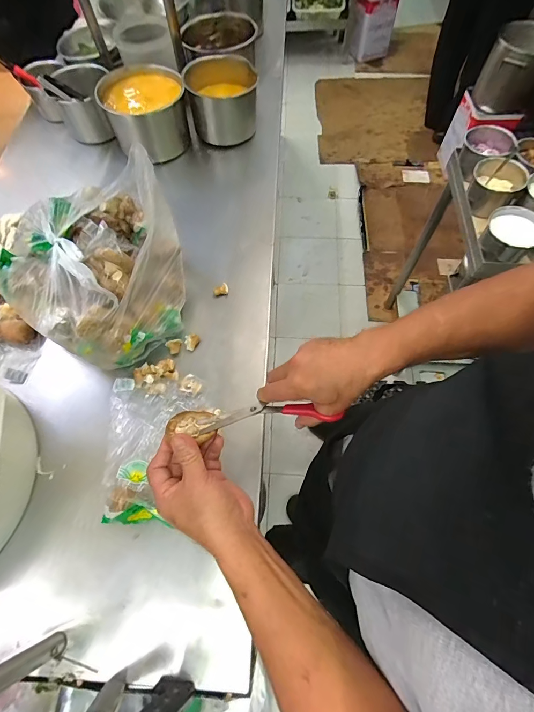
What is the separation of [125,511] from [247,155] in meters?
0.881

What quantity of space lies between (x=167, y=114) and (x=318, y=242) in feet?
3.752

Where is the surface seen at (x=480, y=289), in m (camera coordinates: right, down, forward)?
(0.241, -0.075, 0.387)

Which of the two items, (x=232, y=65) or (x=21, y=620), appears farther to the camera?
(x=232, y=65)

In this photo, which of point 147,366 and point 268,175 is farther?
point 268,175

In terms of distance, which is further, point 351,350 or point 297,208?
point 297,208

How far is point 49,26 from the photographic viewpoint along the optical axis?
1055mm

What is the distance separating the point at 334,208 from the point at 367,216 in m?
0.186

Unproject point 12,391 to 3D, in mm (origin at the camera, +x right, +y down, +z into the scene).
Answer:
(-452, 63, 610)

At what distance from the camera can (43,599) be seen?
0.486 metres

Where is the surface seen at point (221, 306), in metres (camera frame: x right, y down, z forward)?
(-0.088, -0.097, 0.669)

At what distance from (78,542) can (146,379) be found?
0.260 meters

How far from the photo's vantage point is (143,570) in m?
0.477

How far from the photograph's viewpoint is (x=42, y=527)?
20.45 inches

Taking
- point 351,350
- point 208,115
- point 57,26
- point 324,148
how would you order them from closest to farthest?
point 351,350, point 208,115, point 57,26, point 324,148

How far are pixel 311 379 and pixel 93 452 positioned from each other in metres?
0.392

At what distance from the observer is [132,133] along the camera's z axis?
0.787 metres

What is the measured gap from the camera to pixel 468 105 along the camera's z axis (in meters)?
1.691

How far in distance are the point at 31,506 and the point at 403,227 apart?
1953 millimetres

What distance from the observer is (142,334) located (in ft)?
1.820

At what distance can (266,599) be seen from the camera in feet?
1.041

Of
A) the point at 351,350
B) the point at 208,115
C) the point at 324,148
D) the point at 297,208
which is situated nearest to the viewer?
the point at 351,350

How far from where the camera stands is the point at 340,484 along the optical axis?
1.154 ft
